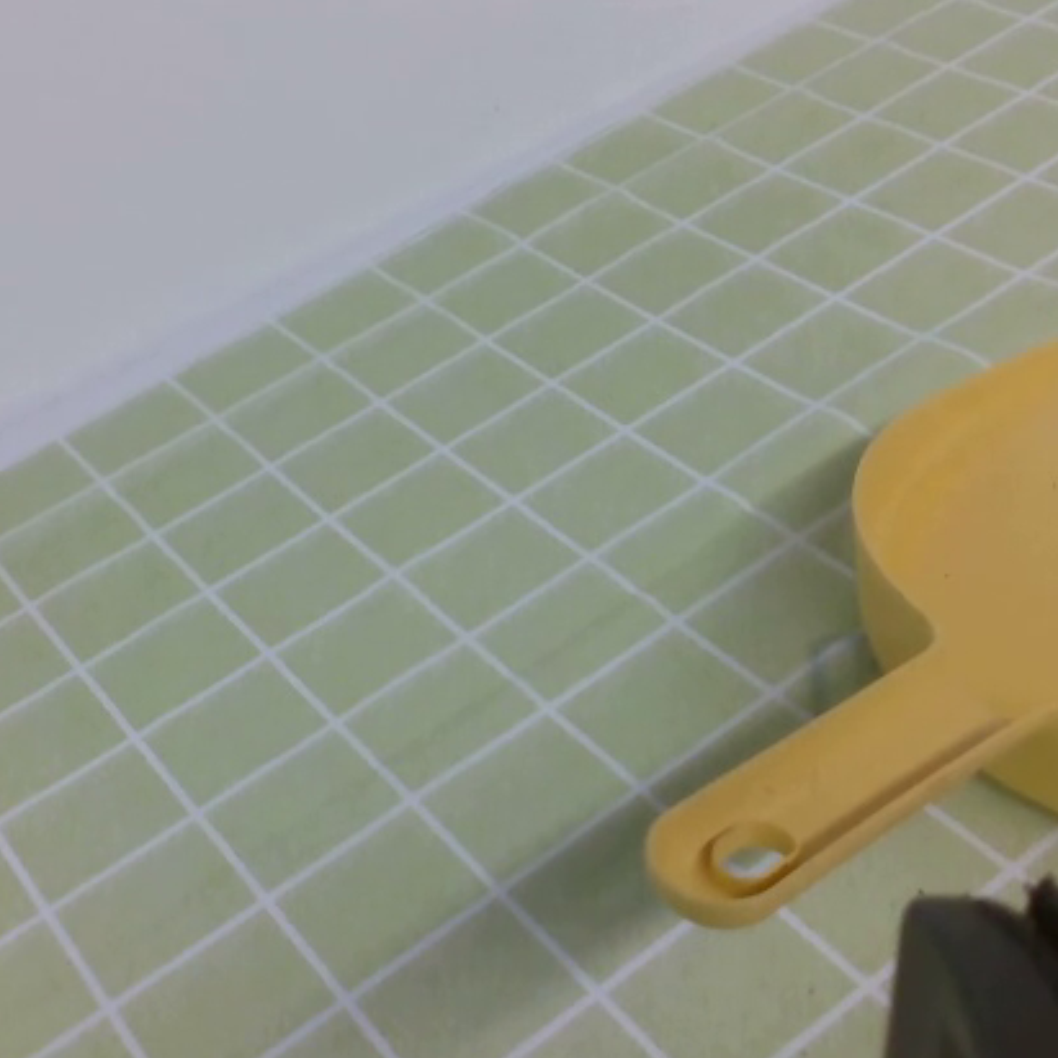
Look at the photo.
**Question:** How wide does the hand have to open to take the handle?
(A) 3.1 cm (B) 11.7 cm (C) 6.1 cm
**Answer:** A

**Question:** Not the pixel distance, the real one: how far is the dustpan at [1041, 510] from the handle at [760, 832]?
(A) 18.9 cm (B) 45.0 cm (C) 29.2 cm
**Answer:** A

